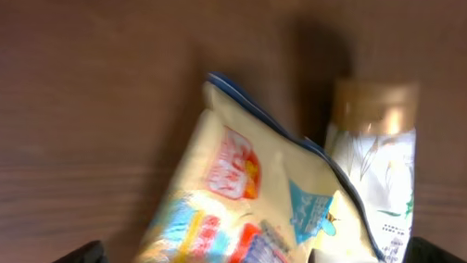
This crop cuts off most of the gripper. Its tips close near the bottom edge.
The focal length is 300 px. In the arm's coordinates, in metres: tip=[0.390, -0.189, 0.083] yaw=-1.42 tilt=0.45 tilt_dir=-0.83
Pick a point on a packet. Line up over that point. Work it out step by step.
Packet: pixel (258, 182)
Spot straight below the gripper: (211, 193)
Offset right in the picture ~ 0.025 m
Offset up in the picture ~ 0.003 m
Picture right, in the arm's axes = (cos(yaw), sin(yaw)) = (cos(-1.42), sin(-1.42)) = (0.150, -0.989)
Picture up, in the arm's axes = (-sin(yaw), cos(yaw)) = (0.989, 0.150)
Move = offset right * picture right + offset up * picture up = 0.025 * (0.150, -0.989) + 0.003 * (0.989, 0.150) = (0.007, -0.024) m
Target = tip + move = (0.390, -0.189) + (0.007, -0.024) = (0.397, -0.213) m
Length of the move = sqrt(0.007**2 + (-0.024)**2) = 0.025 m
Lined up before the move (within 0.02 m)? 0.025 >= 0.02, so no
